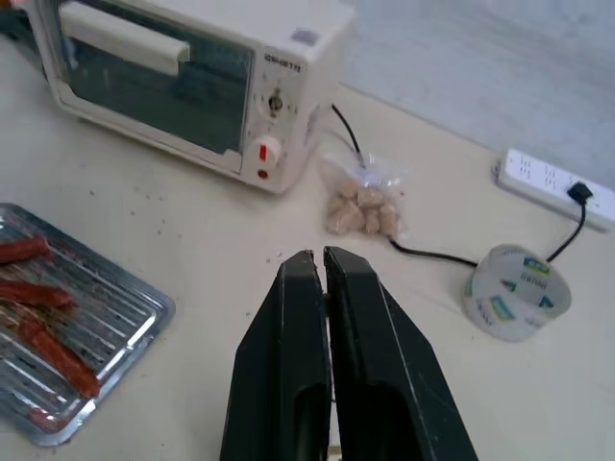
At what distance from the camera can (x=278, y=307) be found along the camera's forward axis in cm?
7.1

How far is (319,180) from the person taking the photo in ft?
1.74

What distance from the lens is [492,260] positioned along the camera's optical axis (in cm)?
42.8

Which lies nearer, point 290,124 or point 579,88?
point 290,124

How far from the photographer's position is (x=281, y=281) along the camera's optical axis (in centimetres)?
7.7

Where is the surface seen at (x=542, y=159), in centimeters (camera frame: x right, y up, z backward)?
(43.9, 12.8, -68.3)

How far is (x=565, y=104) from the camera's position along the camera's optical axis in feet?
2.02

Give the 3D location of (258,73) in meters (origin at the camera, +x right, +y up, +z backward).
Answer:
(-0.043, 0.153, -0.369)

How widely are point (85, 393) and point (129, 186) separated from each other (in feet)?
0.81

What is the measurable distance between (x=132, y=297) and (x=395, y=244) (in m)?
0.31

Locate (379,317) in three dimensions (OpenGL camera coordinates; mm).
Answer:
(14, -16, -68)

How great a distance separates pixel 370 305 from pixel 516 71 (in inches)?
27.51

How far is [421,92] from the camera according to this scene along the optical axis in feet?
2.27

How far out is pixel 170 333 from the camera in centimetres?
35.9

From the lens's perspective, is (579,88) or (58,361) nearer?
(58,361)

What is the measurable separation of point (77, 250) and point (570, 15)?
0.72 meters

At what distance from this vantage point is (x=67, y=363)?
296 mm

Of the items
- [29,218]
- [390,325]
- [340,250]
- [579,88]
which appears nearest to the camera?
[390,325]

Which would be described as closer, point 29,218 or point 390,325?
point 390,325

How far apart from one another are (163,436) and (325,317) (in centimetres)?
30.1

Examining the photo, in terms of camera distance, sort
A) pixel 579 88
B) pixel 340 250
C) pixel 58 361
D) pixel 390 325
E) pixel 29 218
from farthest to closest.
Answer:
pixel 579 88
pixel 29 218
pixel 58 361
pixel 340 250
pixel 390 325

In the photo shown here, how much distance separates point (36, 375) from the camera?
29.3 cm

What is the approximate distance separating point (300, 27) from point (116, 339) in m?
0.35
